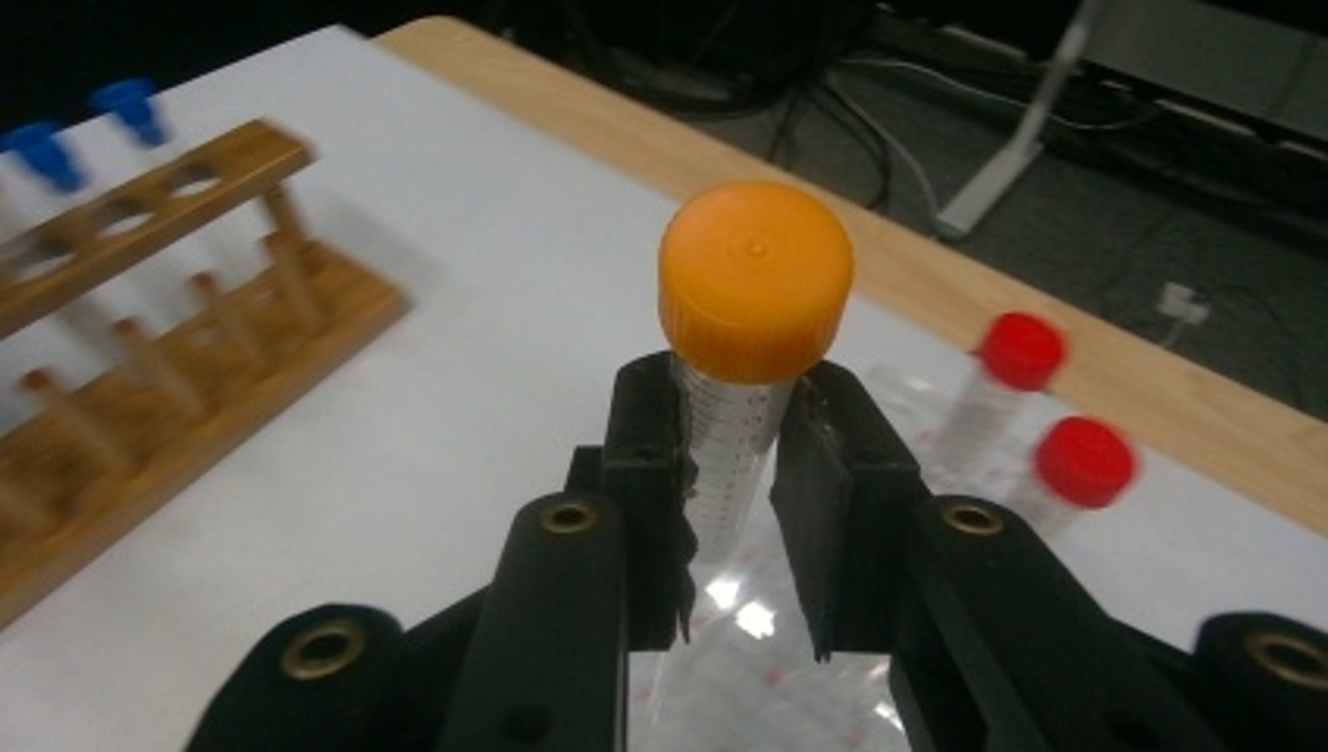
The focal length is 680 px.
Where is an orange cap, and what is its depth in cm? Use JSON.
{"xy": [753, 249], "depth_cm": 5.9}
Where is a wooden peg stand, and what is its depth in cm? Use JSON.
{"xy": [126, 437], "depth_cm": 27.8}
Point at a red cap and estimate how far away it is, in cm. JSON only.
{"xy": [1022, 352], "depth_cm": 17.9}
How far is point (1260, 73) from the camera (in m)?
1.208
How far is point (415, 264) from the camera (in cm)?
37.1
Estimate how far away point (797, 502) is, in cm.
9.0
